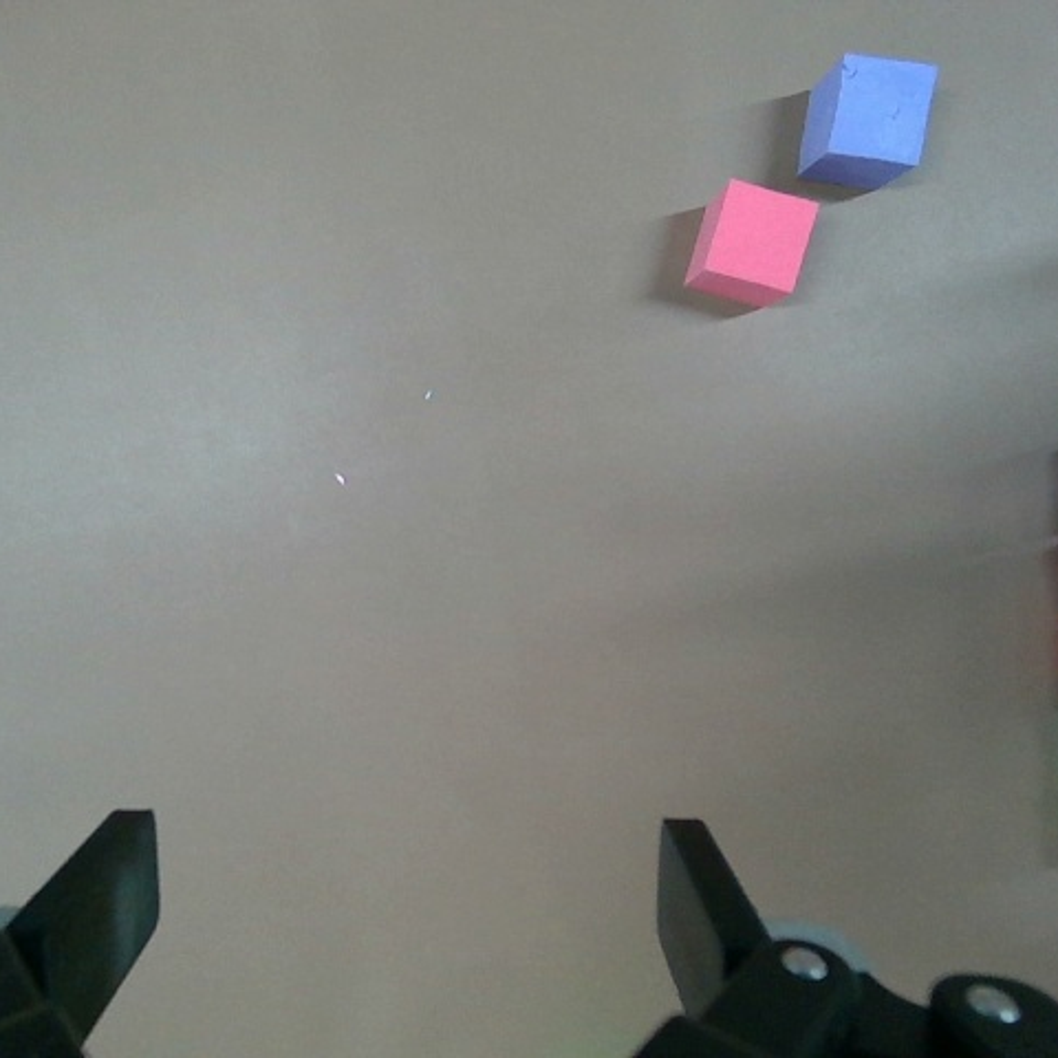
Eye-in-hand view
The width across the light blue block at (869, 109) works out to 75 mm.
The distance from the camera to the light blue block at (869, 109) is 543 mm.
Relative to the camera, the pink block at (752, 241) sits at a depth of 551 mm.
